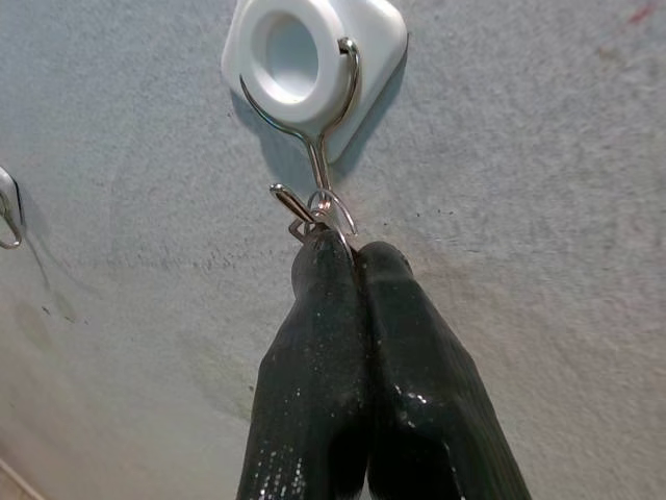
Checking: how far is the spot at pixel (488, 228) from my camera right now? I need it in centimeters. 10
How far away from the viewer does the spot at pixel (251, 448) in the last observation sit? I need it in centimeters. 5
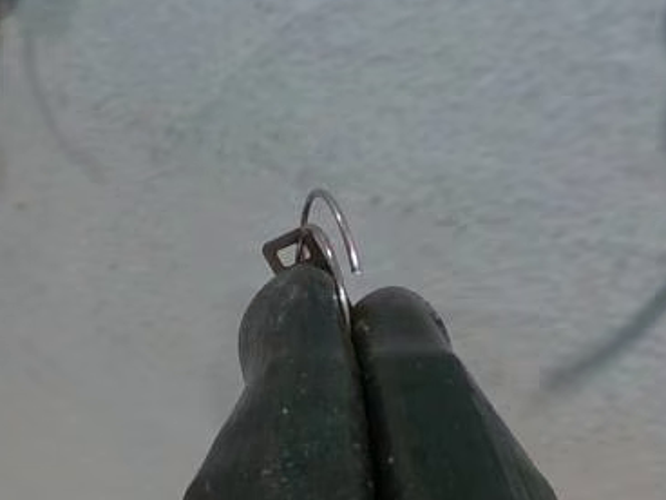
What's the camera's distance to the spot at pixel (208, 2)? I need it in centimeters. 20
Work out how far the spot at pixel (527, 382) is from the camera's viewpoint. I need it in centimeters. 17
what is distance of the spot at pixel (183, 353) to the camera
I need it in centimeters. 23
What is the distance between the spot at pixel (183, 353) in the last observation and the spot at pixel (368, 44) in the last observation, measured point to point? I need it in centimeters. 12
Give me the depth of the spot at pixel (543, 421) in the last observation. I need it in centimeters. 16
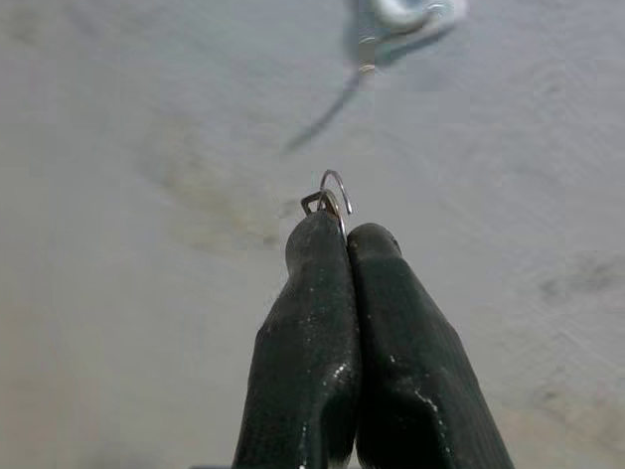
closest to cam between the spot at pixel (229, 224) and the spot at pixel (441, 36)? spot at pixel (441, 36)
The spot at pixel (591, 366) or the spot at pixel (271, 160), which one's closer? spot at pixel (591, 366)
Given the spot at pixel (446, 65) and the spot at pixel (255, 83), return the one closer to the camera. spot at pixel (446, 65)
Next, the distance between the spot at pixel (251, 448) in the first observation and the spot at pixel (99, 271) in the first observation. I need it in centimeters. 21
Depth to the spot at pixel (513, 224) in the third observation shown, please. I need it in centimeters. 21
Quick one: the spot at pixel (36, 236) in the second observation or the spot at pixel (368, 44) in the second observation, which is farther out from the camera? spot at pixel (36, 236) in the second observation
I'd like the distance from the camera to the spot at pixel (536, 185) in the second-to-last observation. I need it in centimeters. 16
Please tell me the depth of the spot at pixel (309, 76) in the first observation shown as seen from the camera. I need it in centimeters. 10
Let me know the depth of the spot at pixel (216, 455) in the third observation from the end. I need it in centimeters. 25
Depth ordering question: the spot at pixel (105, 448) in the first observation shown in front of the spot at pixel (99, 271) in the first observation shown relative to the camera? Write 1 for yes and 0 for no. 0
